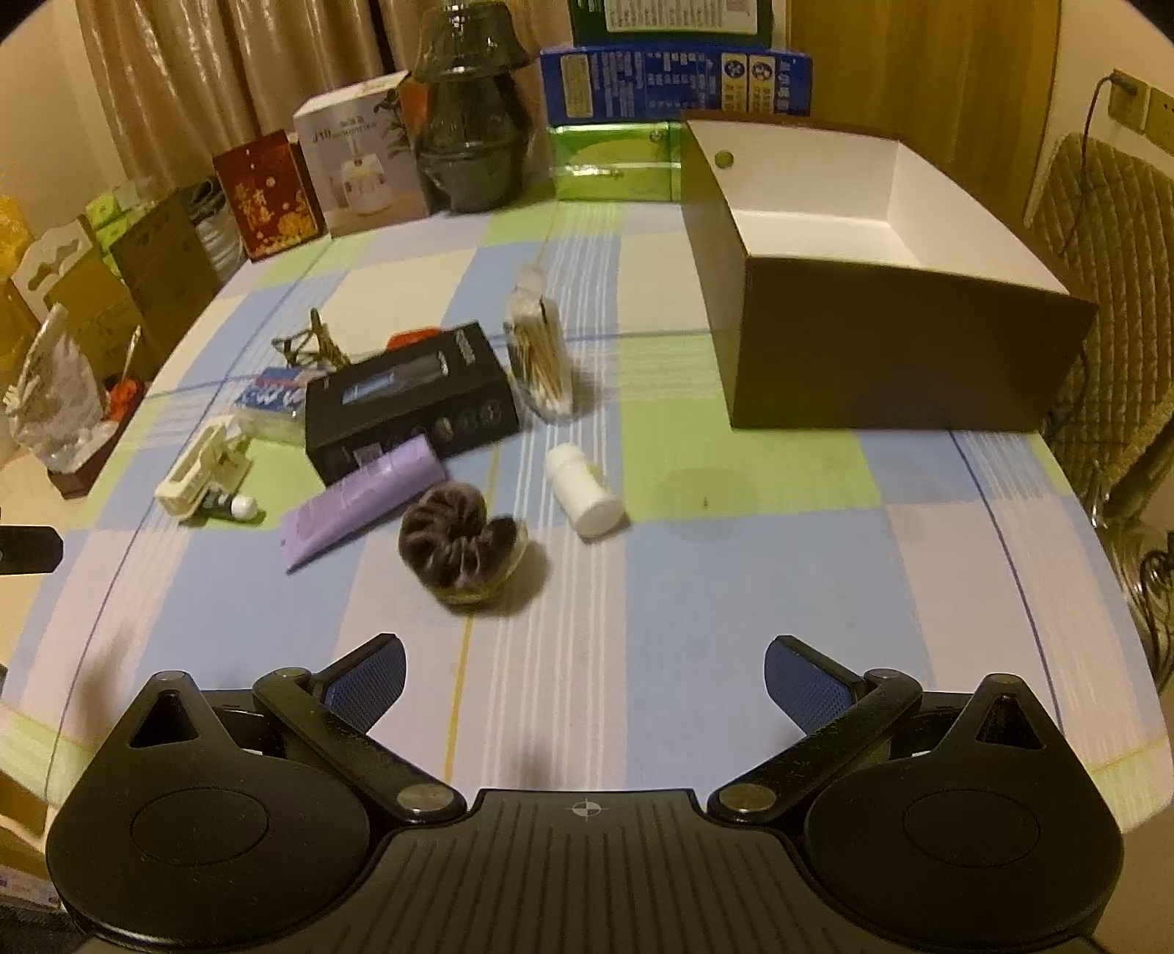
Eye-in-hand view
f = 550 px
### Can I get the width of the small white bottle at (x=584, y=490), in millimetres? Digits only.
27

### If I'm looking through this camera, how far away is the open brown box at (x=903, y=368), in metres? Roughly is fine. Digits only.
0.27

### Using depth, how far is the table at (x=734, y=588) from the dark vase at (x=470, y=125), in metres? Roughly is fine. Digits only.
0.54

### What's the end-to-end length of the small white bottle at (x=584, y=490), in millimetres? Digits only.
54

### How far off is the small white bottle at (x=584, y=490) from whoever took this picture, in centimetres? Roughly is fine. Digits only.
27

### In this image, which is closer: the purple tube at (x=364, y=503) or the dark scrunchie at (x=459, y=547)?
dark scrunchie

